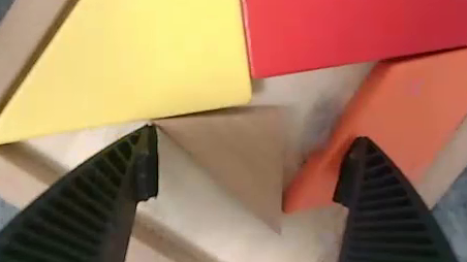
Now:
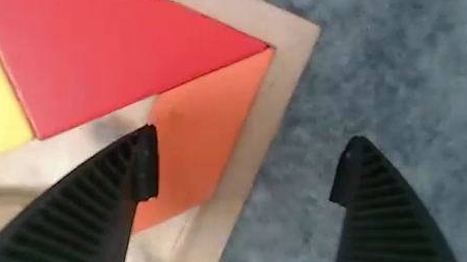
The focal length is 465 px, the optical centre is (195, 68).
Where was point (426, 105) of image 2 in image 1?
out of view
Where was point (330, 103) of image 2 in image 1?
out of view
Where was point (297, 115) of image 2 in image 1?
out of view
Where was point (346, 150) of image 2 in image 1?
on the gripper
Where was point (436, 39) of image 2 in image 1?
out of view
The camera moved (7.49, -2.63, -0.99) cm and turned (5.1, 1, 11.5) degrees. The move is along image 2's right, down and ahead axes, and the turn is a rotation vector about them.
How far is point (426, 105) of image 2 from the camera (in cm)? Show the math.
Match in image 1: out of view, so can't triangulate
Estimated depth ≈ 15.0 cm
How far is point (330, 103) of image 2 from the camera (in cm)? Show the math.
Match in image 1: out of view, so can't triangulate
Estimated depth ≈ 14.7 cm
